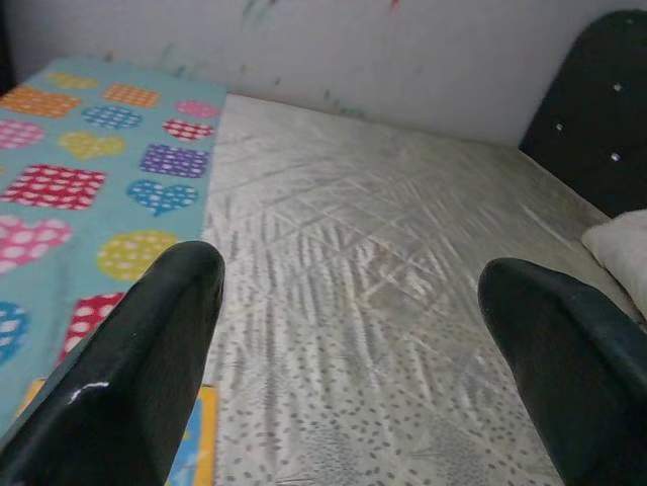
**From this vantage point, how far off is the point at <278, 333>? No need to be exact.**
~0.58m

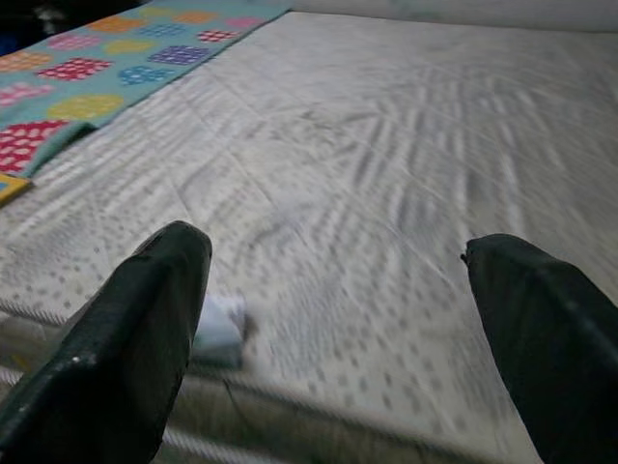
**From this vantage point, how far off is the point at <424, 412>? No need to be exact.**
~0.29m

